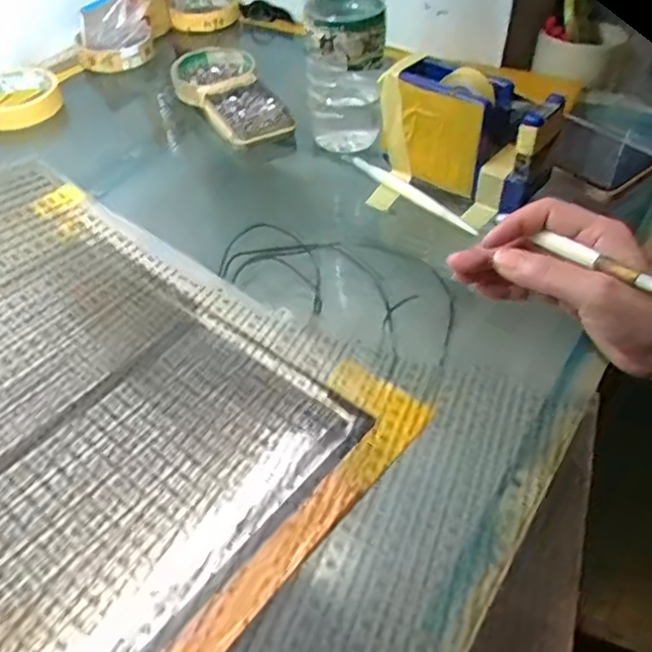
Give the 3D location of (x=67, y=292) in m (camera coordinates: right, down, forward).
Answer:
(-0.180, -0.023, 0.459)

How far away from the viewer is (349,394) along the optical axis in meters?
0.385

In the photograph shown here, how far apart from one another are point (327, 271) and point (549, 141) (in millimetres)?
289

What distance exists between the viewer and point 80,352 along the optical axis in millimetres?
420

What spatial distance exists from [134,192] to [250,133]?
1.631 feet

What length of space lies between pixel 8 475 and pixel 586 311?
327mm

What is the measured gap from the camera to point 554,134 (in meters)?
0.477

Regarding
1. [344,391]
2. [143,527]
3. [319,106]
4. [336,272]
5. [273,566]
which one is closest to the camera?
[273,566]

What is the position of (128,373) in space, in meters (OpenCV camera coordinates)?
(-0.121, 0.029, 0.403)

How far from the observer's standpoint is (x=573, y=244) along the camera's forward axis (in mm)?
374

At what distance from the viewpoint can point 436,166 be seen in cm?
54.2

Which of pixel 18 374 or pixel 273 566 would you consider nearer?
pixel 273 566

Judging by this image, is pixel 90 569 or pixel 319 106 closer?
pixel 90 569

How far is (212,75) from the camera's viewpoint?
2.232 feet

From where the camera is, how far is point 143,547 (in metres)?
0.325

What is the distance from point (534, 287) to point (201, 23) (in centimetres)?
60.0

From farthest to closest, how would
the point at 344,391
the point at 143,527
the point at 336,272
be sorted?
the point at 336,272
the point at 344,391
the point at 143,527

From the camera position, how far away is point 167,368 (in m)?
0.399

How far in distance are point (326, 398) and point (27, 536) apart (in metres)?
0.171

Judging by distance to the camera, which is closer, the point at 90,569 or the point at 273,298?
the point at 90,569

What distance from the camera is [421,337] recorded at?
26.72 inches

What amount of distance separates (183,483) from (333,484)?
8.0cm

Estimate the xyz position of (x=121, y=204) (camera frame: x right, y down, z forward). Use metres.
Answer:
(-0.330, -0.196, 1.062)
